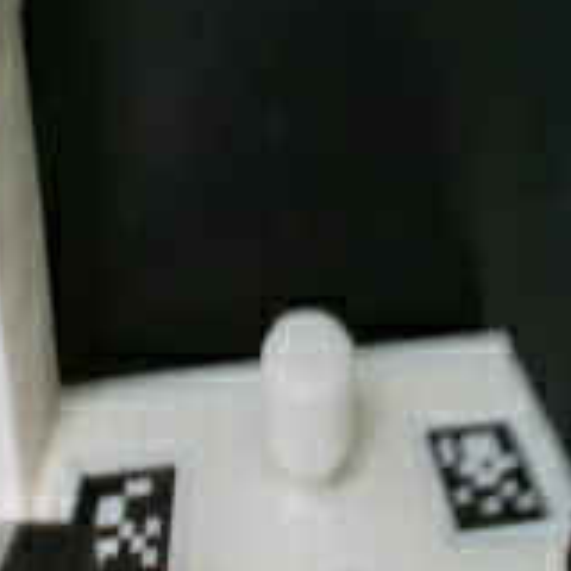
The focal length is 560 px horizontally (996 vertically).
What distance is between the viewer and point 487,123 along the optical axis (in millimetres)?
139

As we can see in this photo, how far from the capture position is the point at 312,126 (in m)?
0.134

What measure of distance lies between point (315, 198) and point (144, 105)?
4.2 centimetres

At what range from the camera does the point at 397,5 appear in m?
0.130

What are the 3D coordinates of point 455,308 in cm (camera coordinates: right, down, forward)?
(4.5, 0.3, 14.8)

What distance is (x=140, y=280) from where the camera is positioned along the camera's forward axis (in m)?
0.137

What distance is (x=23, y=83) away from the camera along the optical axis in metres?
0.122

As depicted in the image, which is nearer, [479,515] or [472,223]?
[479,515]

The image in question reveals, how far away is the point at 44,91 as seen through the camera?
126 millimetres

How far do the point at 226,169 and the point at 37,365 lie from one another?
0.049 meters

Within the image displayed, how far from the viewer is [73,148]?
0.424 ft

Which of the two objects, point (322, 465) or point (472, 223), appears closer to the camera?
point (322, 465)

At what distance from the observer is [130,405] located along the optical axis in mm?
138

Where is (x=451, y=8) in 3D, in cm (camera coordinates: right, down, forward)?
(3.9, -3.7, 13.2)

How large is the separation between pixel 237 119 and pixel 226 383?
0.121 ft

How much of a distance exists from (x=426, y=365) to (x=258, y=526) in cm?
5.1

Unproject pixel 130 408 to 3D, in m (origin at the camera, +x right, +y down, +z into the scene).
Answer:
(-0.037, 0.017, 0.137)

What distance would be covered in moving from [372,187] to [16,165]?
8.0 cm

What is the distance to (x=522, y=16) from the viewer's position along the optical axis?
0.134m

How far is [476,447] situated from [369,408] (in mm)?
25

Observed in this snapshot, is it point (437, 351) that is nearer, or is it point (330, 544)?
point (330, 544)
